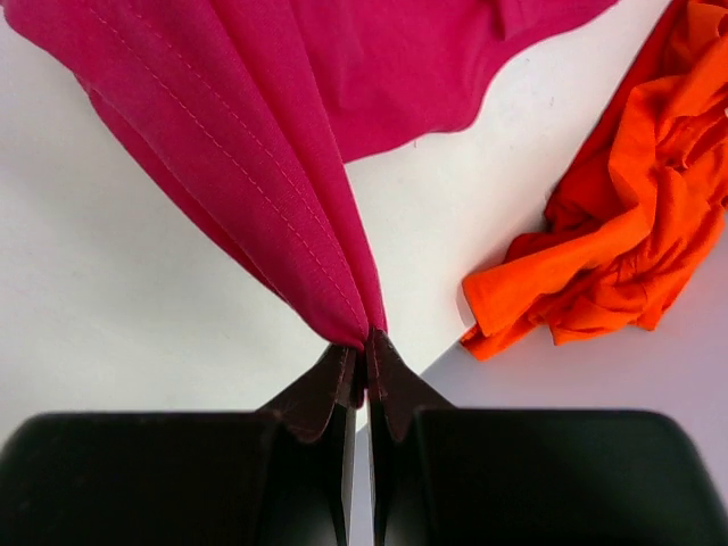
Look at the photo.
In three-dimensional space, how far apart are the surface at x=72, y=24 and the surface at x=189, y=378? Tell me briefly.
Best guess: 8.7 inches.

Work out how far the surface at x=716, y=404 is from the camera's viewpoint. Tell me briefly.
Somewhere near 16.1 inches.

Is the surface at x=189, y=378 less than 30 inches from the camera?
yes

